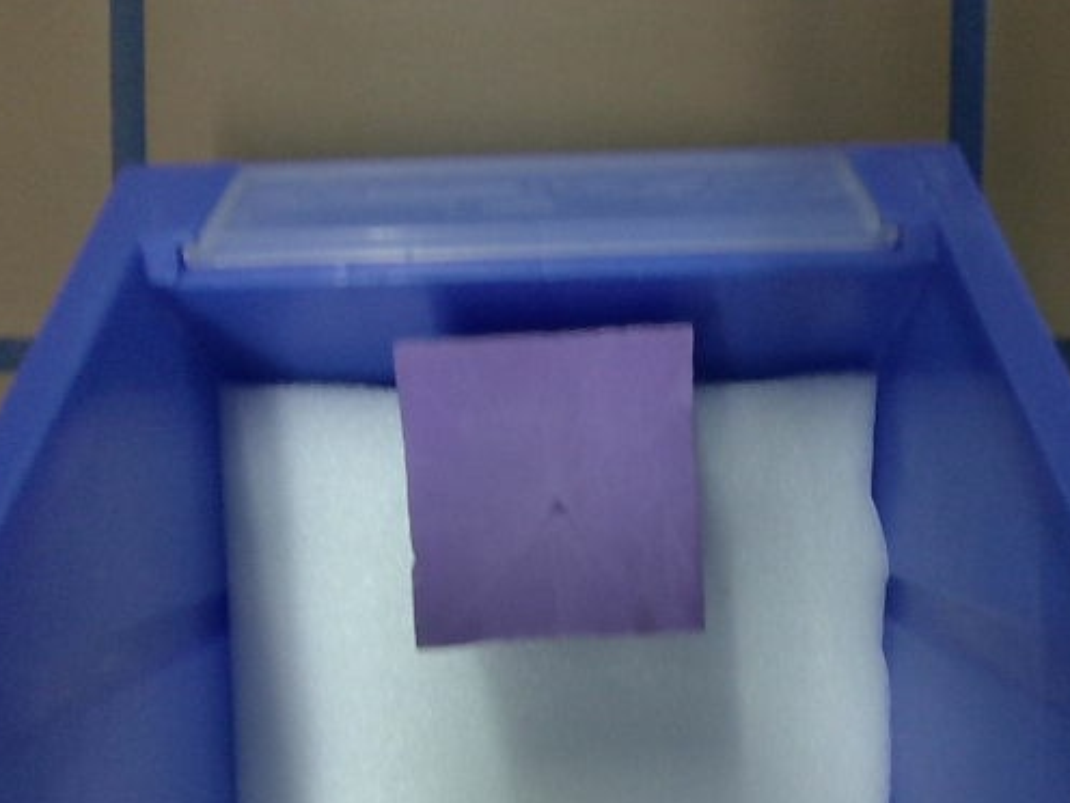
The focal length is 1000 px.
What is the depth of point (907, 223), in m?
0.22
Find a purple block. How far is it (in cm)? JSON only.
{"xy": [551, 450], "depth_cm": 20.2}
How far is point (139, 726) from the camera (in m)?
0.22
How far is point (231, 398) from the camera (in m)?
0.26
